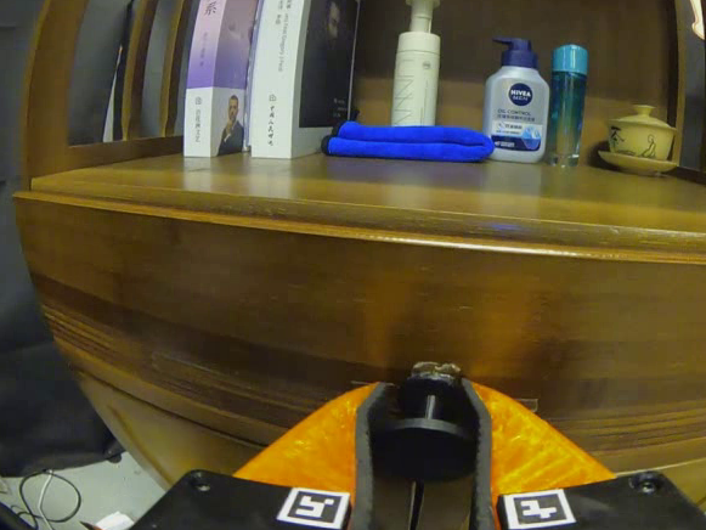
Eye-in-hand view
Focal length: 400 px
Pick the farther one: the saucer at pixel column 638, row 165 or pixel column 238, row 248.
The saucer at pixel column 638, row 165
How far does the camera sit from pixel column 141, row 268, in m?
0.178 meters
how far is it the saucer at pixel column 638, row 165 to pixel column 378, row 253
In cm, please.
33.2 centimeters
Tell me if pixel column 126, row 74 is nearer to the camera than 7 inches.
No
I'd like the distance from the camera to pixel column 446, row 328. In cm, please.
14.4 centimeters
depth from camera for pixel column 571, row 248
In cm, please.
12.3 centimeters
